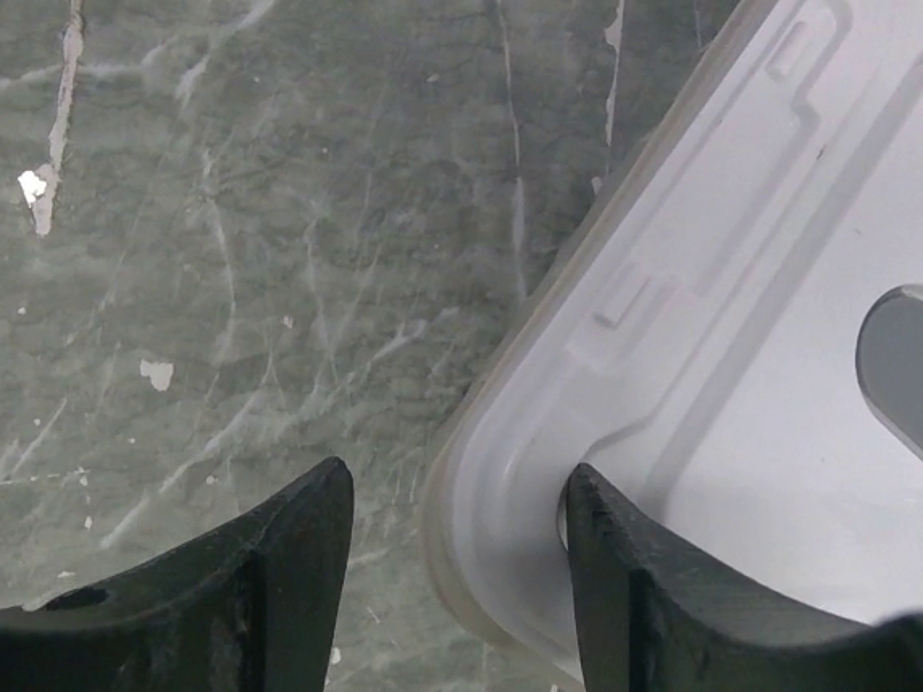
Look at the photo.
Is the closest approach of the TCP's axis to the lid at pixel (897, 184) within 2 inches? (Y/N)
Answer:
N.
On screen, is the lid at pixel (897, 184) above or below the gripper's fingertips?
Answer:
Above.
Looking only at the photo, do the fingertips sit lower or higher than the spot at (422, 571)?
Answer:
Higher.
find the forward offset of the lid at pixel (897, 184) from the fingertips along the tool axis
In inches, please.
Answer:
2.7
